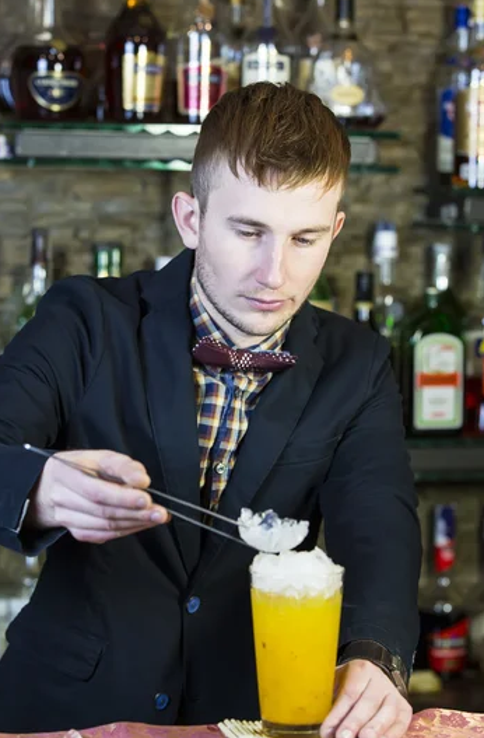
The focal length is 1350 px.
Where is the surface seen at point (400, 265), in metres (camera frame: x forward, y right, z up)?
(2.94, 0.35, 0.23)

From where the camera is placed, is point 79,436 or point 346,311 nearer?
point 79,436

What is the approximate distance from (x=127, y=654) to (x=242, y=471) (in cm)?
27

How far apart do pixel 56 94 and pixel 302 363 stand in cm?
106

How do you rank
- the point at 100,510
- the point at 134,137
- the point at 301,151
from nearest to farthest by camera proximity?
1. the point at 100,510
2. the point at 301,151
3. the point at 134,137

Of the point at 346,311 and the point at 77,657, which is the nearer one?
the point at 77,657

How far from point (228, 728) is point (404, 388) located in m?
1.52

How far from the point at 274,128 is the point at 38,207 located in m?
1.30

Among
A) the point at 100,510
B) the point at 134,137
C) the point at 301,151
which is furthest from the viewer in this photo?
the point at 134,137

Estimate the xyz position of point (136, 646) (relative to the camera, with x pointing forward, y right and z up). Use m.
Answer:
(1.65, -0.13, -0.34)

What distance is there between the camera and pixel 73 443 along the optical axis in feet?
5.69

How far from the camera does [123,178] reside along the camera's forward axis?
9.24ft

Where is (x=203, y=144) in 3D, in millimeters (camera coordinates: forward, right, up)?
(1627, -46, 270)

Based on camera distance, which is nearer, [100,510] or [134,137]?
[100,510]

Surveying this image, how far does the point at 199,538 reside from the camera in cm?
168

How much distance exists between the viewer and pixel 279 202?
1554 millimetres

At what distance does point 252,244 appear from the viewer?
5.19 ft

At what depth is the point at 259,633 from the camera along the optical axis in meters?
1.33

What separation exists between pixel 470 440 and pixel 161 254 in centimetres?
75

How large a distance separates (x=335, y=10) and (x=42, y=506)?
1.70 metres

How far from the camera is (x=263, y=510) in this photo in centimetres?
174

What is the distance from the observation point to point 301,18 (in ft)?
9.29

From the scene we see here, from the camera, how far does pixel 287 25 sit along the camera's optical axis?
2.83 metres
